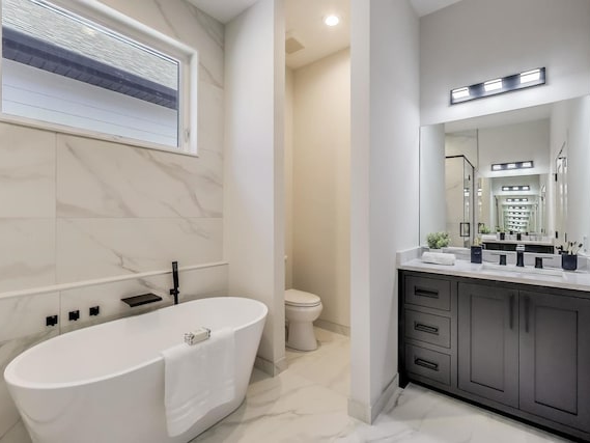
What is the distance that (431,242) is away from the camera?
96.3 inches

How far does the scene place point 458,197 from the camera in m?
2.45

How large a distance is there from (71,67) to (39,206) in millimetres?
1023

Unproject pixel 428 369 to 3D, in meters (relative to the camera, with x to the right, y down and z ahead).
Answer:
(0.97, 1.08, 2.09)

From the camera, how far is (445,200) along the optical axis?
2.49 meters

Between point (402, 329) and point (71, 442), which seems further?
point (402, 329)

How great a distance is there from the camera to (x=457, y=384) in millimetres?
1966

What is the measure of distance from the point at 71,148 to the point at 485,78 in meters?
3.08

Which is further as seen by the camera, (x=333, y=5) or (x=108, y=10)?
(x=333, y=5)

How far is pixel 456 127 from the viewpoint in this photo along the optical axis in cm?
242

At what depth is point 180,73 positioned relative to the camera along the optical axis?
265cm

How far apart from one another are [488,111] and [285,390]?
8.74 feet

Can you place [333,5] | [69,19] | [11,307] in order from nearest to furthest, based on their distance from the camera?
[11,307] → [69,19] → [333,5]

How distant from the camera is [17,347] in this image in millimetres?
1705

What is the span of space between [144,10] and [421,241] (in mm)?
2927

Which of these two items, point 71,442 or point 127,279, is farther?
point 127,279

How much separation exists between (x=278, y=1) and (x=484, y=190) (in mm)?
2314

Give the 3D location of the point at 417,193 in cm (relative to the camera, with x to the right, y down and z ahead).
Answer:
(108, -25, 255)

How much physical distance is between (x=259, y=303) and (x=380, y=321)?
35.6 inches

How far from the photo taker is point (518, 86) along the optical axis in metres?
2.14

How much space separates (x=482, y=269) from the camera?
2.01 m

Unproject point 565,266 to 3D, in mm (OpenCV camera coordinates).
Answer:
(1788, 295, 1870)

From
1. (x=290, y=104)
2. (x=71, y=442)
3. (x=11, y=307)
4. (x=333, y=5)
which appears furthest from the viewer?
(x=290, y=104)
